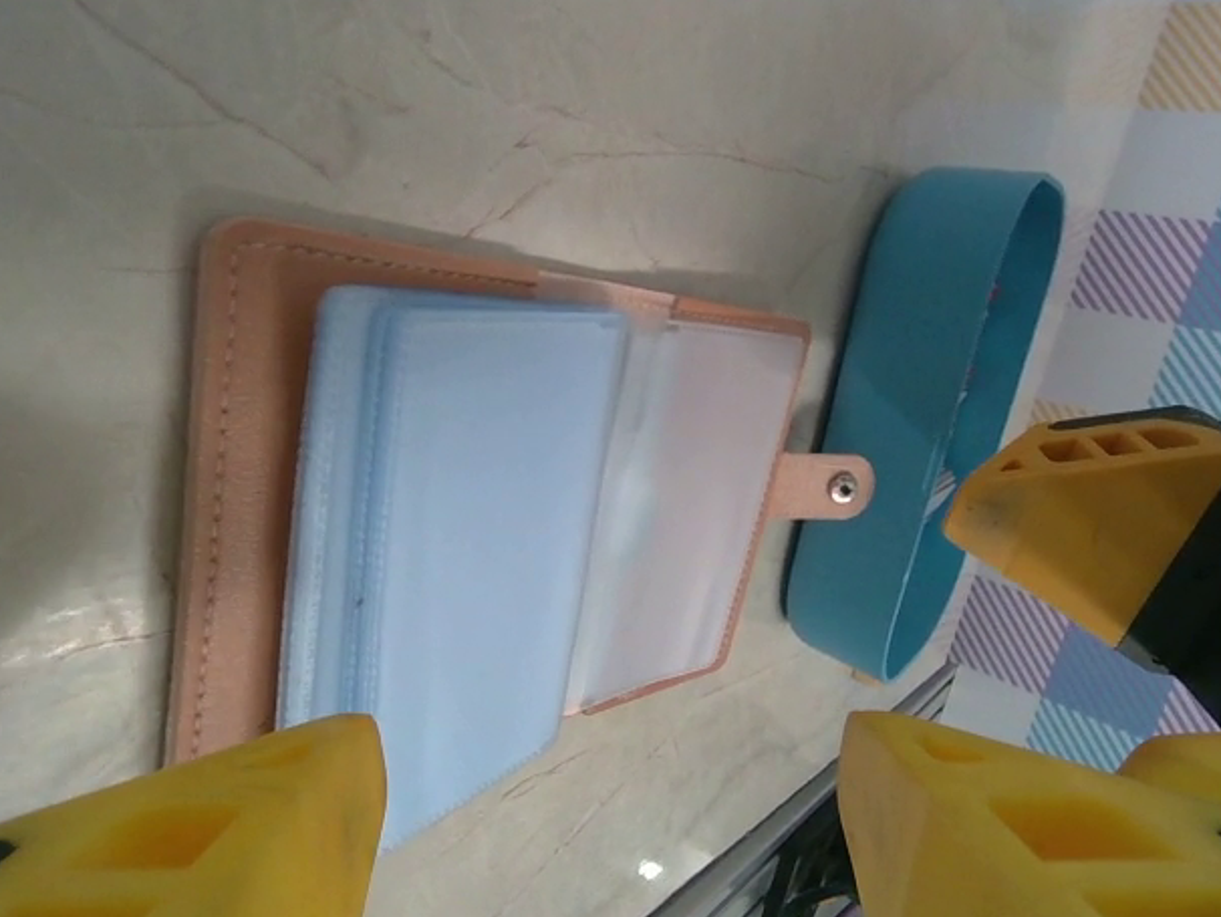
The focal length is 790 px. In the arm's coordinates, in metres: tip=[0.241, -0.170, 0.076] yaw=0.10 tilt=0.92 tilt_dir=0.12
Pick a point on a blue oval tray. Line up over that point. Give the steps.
Blue oval tray: at (962, 252)
Where the gripper would land: (355, 610)
Error right in the image ≈ 0.208 m
Error up in the image ≈ 0.023 m
Image right, in the arm's axes = (cos(yaw), sin(yaw)) = (cos(0.10), sin(0.10)) = (0.995, 0.100)
Image up, in the arm's axes = (-sin(yaw), cos(yaw)) = (-0.100, 0.995)
Move = error right * image right + error up * image up = 0.208 * (0.995, 0.100) + 0.023 * (-0.100, 0.995) = (0.205, 0.044) m
Goal = tip + move = (0.241, -0.170) + (0.205, 0.044) = (0.446, -0.126) m
Distance to move = sqrt(0.205^2 + 0.044^2) = 0.210 m
Lined up before moving (within 0.02 m)? 0.210 >= 0.02, so no
